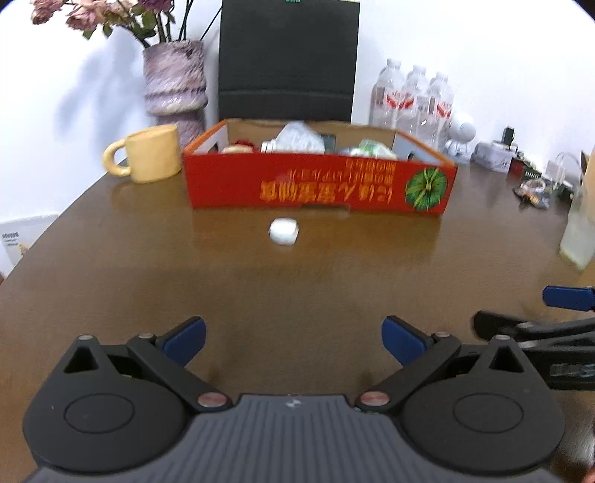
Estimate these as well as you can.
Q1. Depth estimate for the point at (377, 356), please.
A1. Approximately 165 millimetres

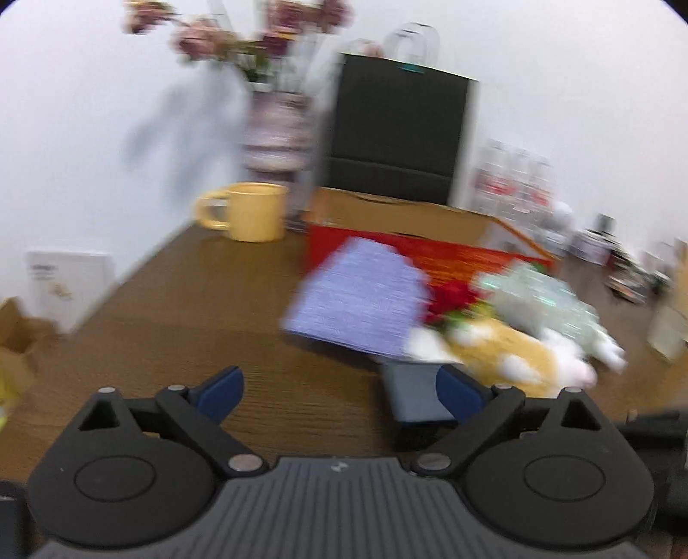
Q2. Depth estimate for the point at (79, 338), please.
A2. Approximately 223 millimetres

